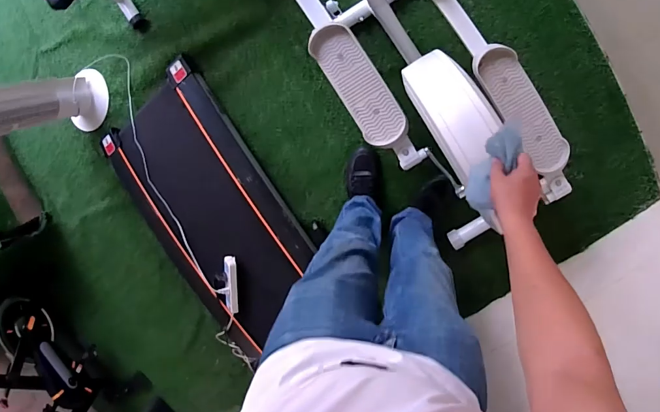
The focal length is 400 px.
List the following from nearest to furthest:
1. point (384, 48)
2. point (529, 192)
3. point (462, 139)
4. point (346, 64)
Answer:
point (529, 192) < point (462, 139) < point (346, 64) < point (384, 48)

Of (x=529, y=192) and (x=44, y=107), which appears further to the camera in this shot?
(x=44, y=107)

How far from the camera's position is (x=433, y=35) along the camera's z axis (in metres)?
1.152

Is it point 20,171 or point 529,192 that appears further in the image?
point 20,171

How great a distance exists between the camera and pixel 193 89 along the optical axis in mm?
1290

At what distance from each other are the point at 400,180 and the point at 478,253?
370mm

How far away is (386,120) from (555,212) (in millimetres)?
748

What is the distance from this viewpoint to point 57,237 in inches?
65.50

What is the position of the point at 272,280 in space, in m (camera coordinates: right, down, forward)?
(-0.201, 0.255, 1.372)

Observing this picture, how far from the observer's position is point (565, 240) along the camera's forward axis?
49.44 inches

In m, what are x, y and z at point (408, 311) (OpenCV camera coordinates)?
(0.143, 0.194, 0.714)

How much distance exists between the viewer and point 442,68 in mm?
828

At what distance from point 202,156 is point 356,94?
602mm

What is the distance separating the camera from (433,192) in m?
1.285

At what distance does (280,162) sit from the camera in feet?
4.567

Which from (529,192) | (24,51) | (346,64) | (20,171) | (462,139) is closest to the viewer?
(529,192)

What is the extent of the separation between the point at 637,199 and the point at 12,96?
2.870 metres

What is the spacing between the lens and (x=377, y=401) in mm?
327

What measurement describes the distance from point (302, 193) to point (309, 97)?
1.102ft

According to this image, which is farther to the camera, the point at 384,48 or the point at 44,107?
the point at 44,107

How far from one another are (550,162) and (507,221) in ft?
1.819

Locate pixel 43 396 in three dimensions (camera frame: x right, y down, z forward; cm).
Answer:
(-165.7, 104.1, 165.6)

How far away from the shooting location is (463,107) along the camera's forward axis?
0.751 m
